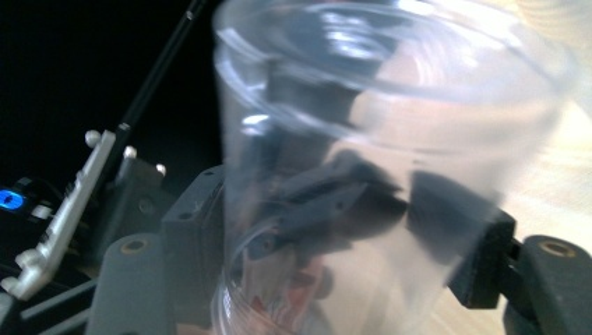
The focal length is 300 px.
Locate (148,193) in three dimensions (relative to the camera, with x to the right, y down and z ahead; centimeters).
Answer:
(-7.5, 1.3, 15.5)

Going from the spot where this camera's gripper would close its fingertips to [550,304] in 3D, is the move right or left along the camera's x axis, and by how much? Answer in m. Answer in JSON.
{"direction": "right", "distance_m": 0.033}

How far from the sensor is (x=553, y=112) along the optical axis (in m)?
0.221

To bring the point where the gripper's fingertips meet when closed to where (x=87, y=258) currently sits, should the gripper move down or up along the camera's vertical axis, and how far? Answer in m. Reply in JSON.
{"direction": "down", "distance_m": 0.032}

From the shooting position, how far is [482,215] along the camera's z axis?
2.85 inches

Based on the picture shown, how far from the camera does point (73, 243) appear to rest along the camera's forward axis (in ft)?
0.415

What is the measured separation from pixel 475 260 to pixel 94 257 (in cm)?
14.3

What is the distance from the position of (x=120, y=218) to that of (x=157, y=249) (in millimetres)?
94

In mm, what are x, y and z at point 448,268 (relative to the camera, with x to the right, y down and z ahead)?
(40, 27, 79)

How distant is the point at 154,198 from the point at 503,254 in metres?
0.149

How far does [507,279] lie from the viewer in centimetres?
6.8

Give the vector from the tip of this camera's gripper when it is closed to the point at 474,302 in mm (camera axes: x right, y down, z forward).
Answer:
(35, 27, -39)

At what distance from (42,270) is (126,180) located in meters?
0.048

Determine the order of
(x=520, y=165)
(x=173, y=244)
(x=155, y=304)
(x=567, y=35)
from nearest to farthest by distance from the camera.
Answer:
(x=155, y=304) < (x=173, y=244) < (x=520, y=165) < (x=567, y=35)

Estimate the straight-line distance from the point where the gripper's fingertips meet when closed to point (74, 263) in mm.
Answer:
106

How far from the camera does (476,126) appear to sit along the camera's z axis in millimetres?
252

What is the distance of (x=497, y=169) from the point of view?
0.235m

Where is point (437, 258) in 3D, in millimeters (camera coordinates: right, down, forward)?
(36, 23, 77)

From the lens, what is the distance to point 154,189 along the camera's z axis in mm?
157

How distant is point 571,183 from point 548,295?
0.624 ft

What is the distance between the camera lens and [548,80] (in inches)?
9.34

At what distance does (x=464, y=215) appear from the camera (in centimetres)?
7.2

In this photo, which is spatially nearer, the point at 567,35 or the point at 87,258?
the point at 87,258

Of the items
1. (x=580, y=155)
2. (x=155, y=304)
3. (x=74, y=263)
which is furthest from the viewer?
(x=580, y=155)

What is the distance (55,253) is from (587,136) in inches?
11.74

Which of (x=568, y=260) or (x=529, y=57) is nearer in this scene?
(x=568, y=260)

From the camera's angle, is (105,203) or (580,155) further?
(580,155)
